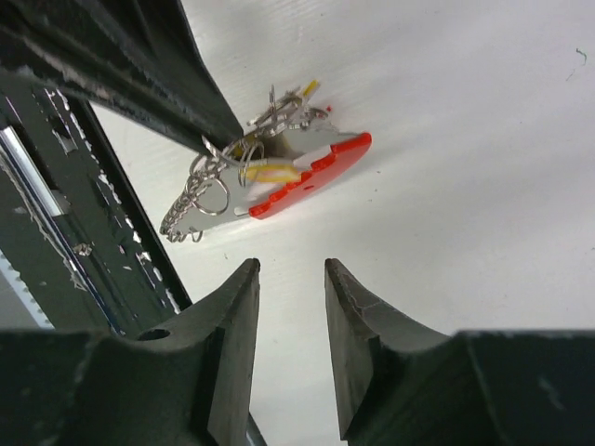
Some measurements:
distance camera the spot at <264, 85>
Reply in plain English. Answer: The estimated depth of the spot at <264, 85> from the camera is 235 mm.
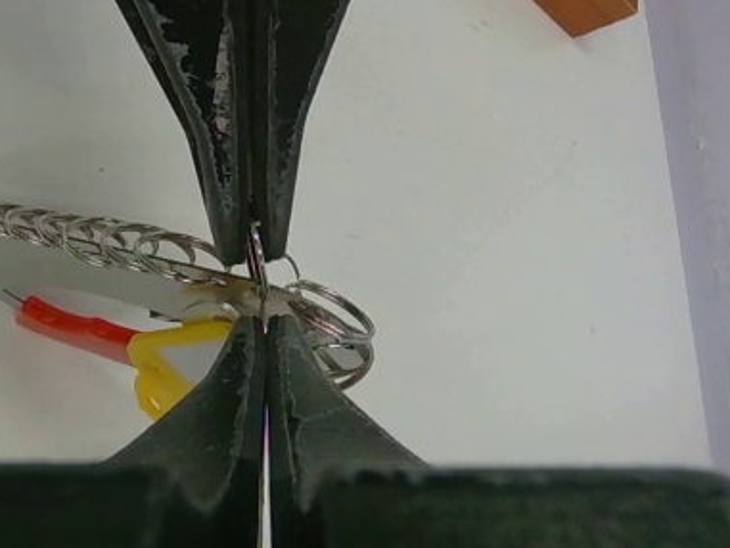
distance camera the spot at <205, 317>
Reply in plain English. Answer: The estimated depth of the spot at <205, 317> from the camera is 161 mm.
